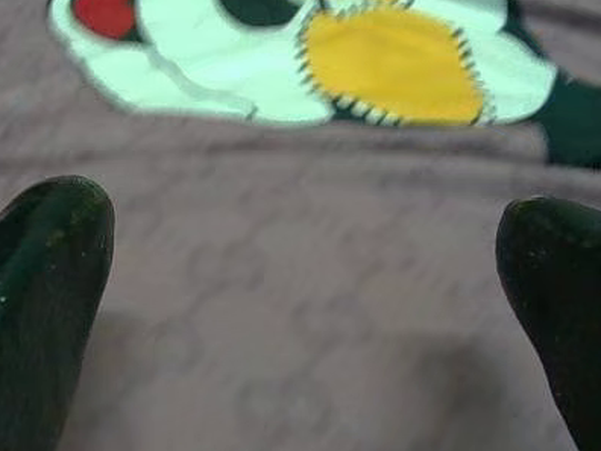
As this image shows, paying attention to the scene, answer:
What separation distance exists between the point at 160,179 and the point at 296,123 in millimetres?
54

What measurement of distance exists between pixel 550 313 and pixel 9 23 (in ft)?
0.688

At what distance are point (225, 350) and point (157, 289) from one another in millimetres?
20

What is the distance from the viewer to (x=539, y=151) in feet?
0.606

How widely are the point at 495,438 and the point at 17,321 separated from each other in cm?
9.0

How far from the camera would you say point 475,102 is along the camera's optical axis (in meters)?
0.219

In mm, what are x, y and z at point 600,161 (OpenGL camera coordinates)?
(90, 20, -190)

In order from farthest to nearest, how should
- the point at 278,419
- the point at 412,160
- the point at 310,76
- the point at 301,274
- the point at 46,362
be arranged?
the point at 310,76, the point at 412,160, the point at 301,274, the point at 278,419, the point at 46,362

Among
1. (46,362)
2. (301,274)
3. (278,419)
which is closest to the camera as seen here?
(46,362)

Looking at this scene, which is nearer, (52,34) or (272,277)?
(272,277)

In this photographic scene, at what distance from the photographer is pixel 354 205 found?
152 millimetres

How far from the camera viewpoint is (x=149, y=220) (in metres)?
0.142

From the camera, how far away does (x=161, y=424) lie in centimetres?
11.1

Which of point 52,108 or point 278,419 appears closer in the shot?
point 278,419

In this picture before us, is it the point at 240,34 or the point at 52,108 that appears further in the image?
the point at 240,34

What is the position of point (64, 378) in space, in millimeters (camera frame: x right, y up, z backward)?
(-32, -21, -84)

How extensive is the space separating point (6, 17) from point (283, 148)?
13.1cm

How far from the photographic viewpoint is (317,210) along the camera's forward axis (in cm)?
14.9

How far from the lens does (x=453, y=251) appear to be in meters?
0.145

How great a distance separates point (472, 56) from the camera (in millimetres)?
240

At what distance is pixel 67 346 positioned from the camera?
0.276 feet

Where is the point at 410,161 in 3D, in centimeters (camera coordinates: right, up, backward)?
(2.9, 1.7, -16.6)

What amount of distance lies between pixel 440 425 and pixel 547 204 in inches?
1.86
